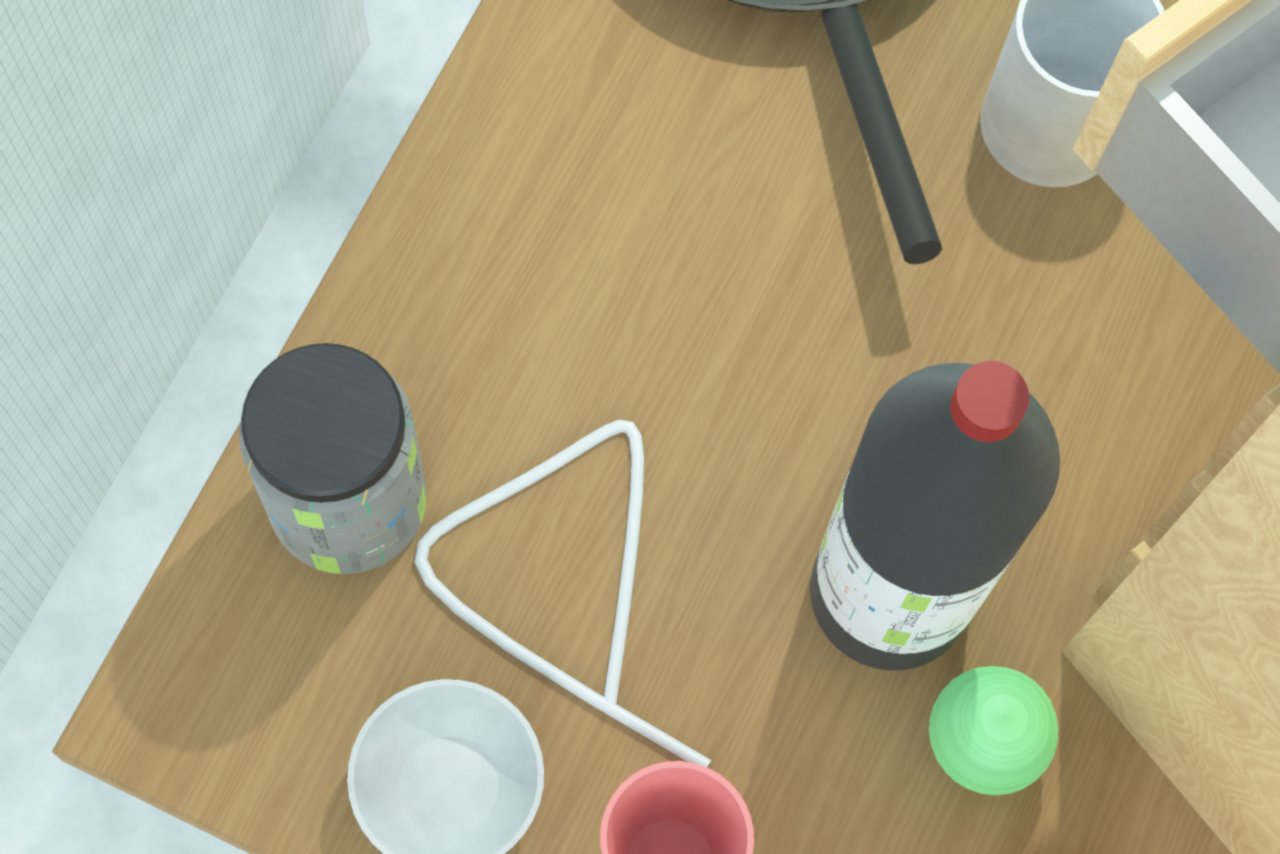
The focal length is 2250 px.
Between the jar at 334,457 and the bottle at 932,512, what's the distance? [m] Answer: 0.30 meters
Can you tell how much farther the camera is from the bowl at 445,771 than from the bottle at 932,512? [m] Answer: 0.20 meters
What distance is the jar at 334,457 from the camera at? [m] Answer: 1.09 meters
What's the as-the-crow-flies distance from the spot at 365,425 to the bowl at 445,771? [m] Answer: 0.20 meters
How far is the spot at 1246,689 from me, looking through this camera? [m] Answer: 1.03 meters
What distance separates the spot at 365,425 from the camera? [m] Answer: 1.10 meters
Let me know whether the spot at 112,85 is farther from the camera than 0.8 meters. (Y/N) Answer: Y
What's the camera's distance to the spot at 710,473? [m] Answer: 1.24 meters
